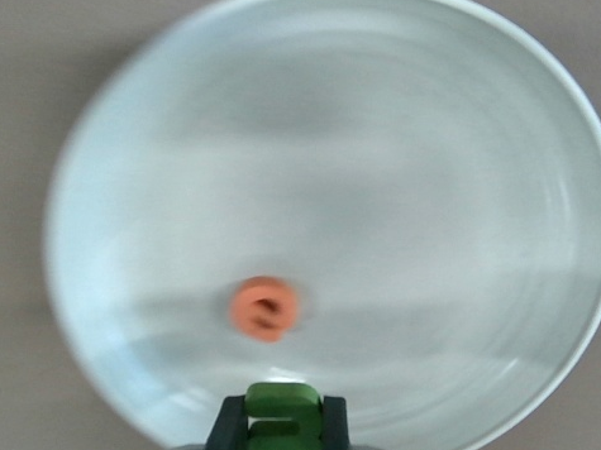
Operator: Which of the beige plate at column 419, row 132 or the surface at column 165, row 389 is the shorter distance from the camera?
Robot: That's the beige plate at column 419, row 132.
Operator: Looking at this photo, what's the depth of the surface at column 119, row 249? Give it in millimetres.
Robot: It's about 181 millimetres away.
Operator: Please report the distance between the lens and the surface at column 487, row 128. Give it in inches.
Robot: Roughly 6.6 inches from the viewpoint.
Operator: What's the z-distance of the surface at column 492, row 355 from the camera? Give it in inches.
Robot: It's 7.9 inches away.
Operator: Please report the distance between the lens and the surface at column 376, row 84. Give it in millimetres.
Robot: That's 164 millimetres.
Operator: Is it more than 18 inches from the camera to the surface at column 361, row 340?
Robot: no
